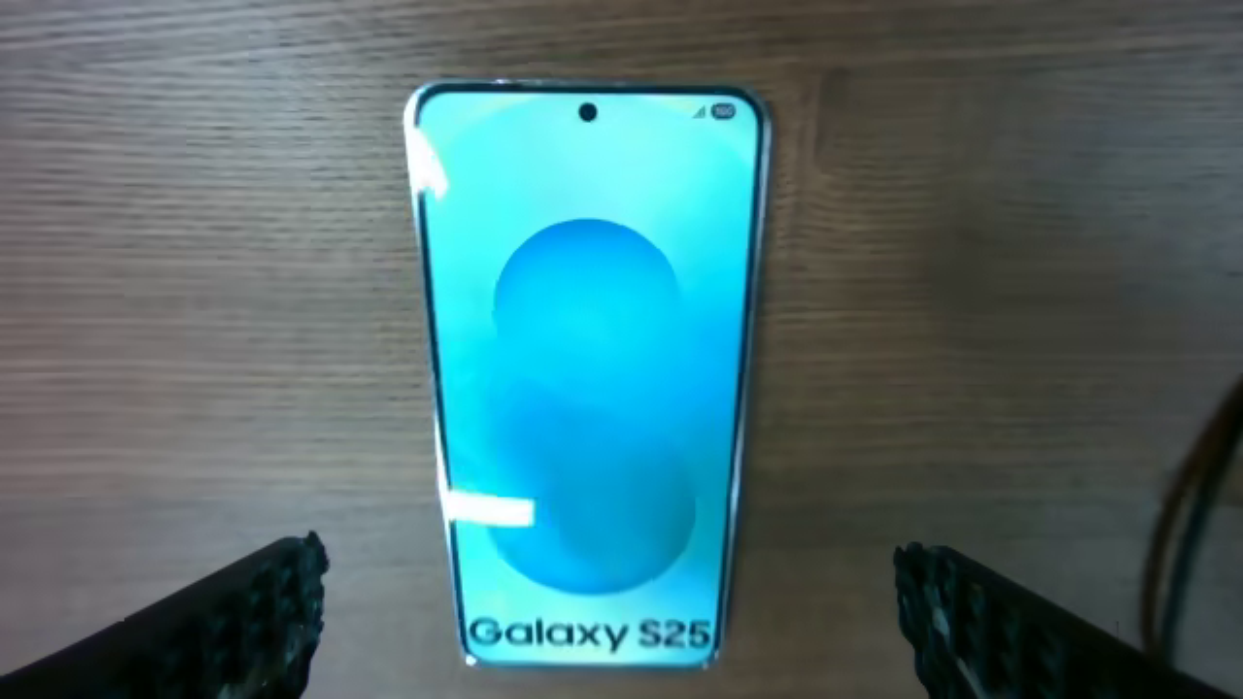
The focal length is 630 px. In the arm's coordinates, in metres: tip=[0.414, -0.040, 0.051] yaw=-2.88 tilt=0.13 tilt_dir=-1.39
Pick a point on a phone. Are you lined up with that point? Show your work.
Phone: pixel (581, 369)
Going straight down, the gripper lands at: (616, 428)
Error right in the image ≈ -0.008 m
Error up in the image ≈ 0.013 m
Image right, in the arm's axes = (cos(yaw), sin(yaw)) = (cos(-2.88), sin(-2.88)) = (-0.966, -0.259)
Image up, in the arm's axes = (-sin(yaw), cos(yaw)) = (0.259, -0.966)
Move = error right × image right + error up × image up = -0.008 × (-0.966, -0.259) + 0.013 × (0.259, -0.966) = (0.011, -0.010) m
New position = tip + move = (0.414, -0.040) + (0.011, -0.010) = (0.425, -0.050) m
Distance to move = √(0.011² + (-0.010)²) = 0.015 m
Lined up (within 0.02 m)? 0.015 < 0.02, so yes
